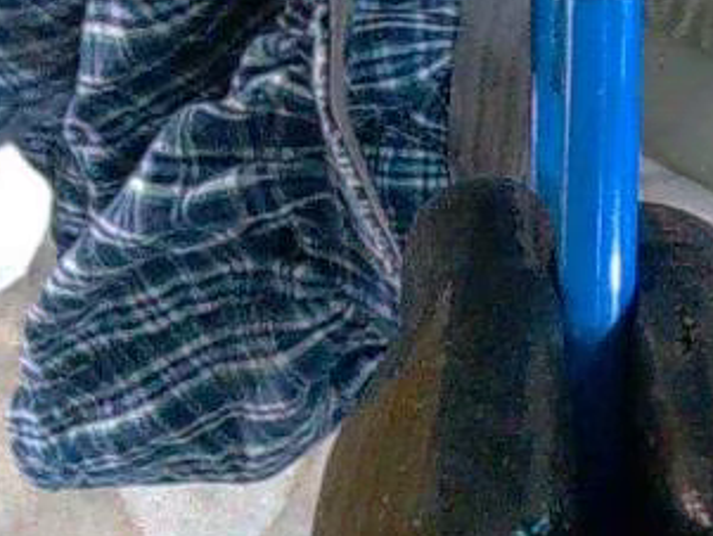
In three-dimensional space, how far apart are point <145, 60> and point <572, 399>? Around 16.3 centimetres.
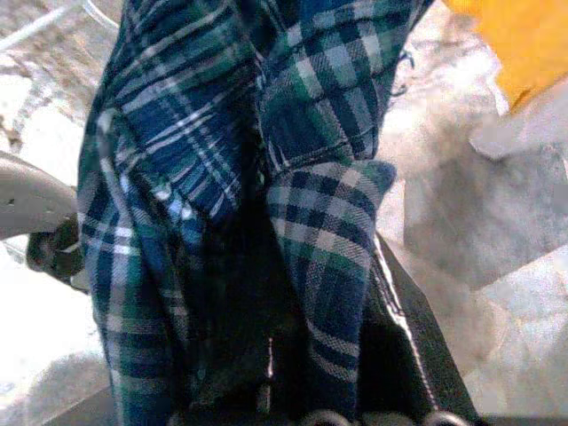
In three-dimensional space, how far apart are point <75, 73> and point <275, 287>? Around 99.8 centimetres.
